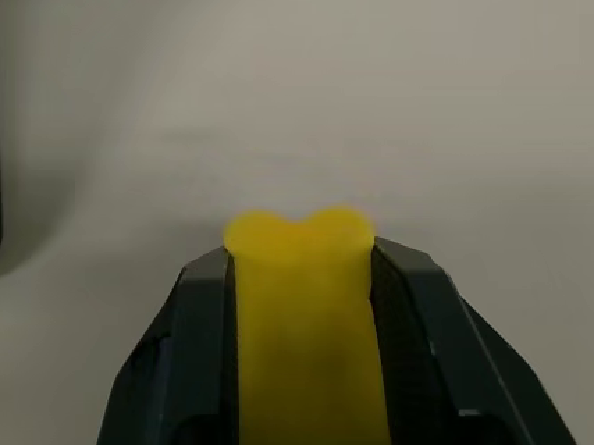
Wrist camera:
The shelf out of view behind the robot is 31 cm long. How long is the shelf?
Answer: The shelf is 31 cm long.
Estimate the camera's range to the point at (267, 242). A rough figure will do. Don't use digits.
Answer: Ten centimetres.
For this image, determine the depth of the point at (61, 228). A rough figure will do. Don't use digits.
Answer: Ten centimetres.
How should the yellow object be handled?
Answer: Grip it evenly from both sides with moderate force so it doesn't slip or get squashed.
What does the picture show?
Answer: A dim, blurry view of a yellow object with a two-lobed top between dark gripper jaws, against a plain pale grey background.
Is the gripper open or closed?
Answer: The gripper is partly open, with its jaws on either side of a yellow object.
